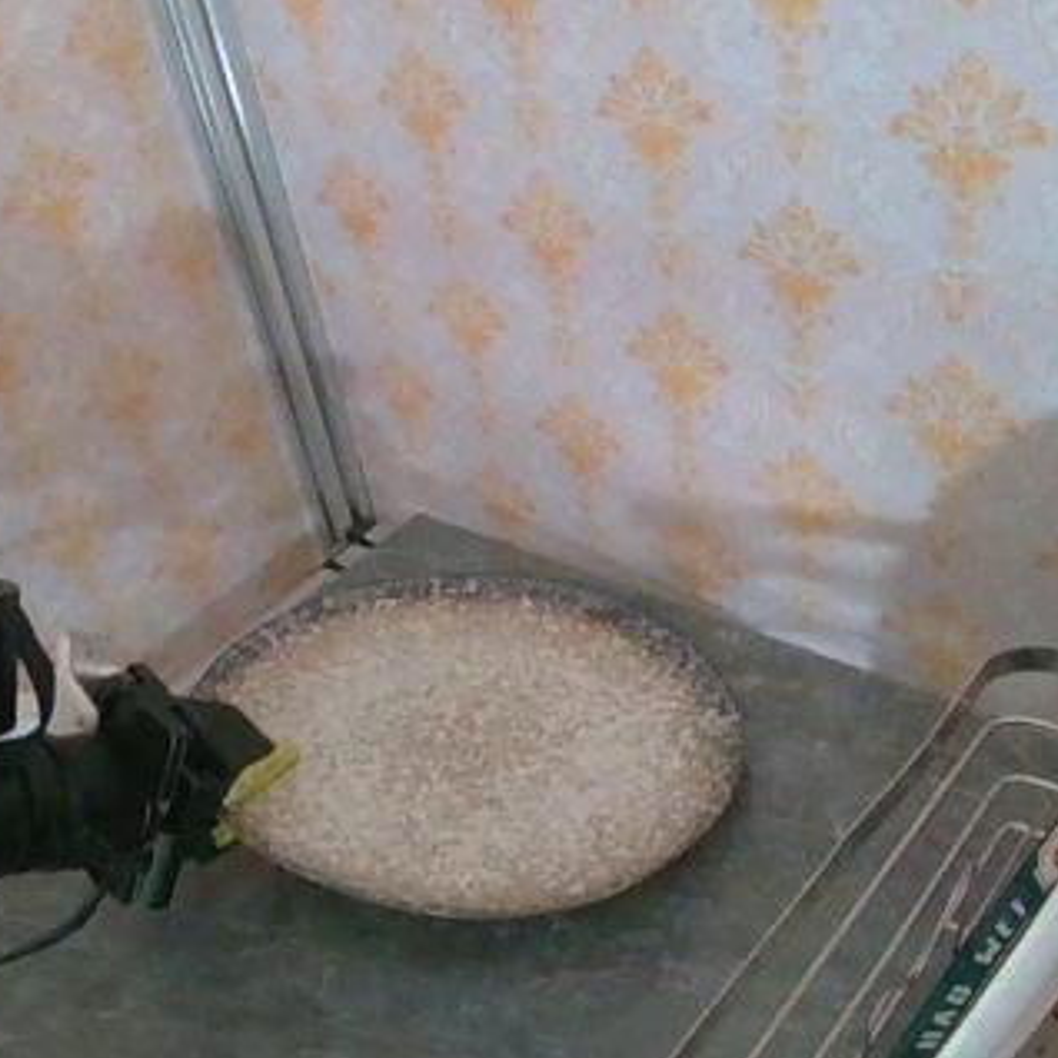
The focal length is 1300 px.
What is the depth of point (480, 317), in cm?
73.3
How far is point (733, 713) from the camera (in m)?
0.64
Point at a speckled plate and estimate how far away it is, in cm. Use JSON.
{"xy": [520, 746], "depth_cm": 65.5}
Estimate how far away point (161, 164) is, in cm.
75.9
